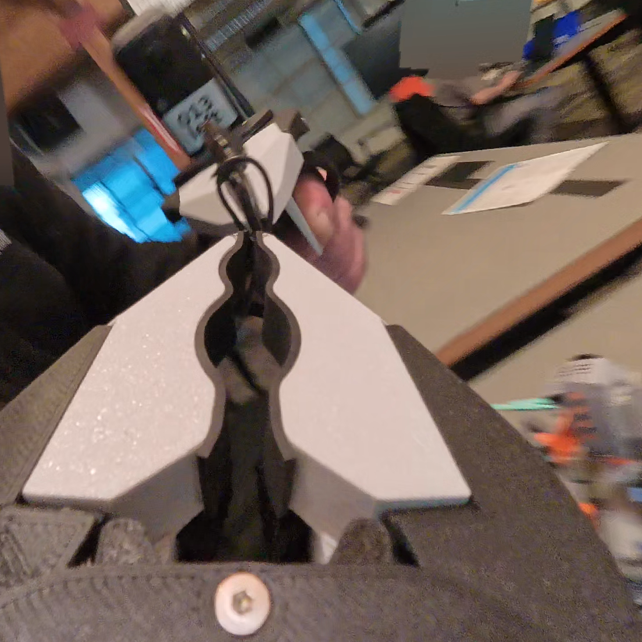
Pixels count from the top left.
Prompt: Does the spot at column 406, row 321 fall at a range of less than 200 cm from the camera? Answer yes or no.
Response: Yes.

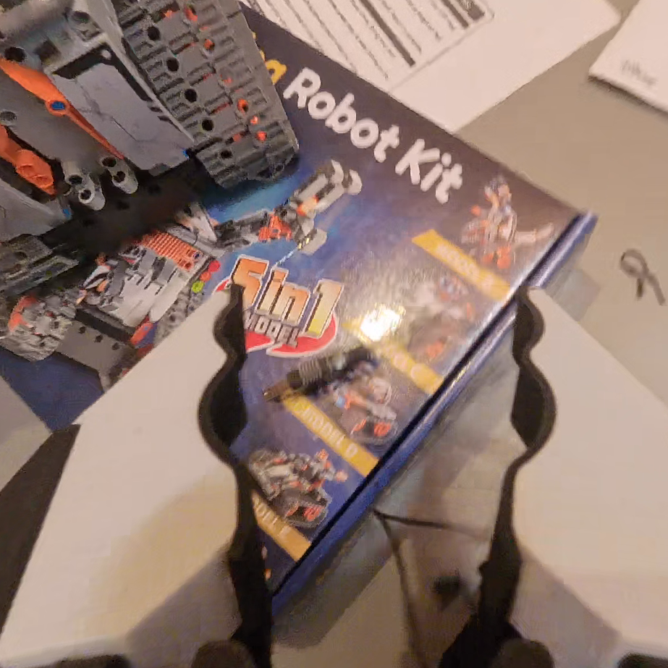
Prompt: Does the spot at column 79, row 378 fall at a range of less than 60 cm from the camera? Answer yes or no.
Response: Yes.

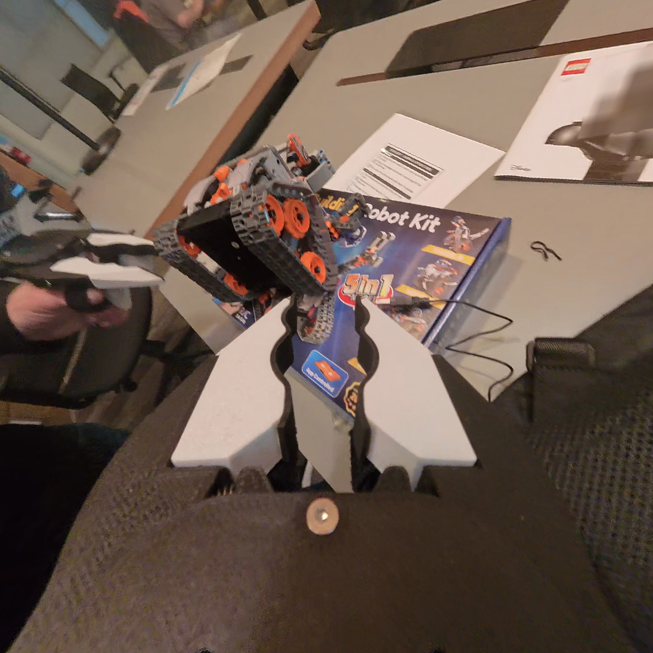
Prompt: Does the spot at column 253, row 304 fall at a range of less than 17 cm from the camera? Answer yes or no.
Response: No.

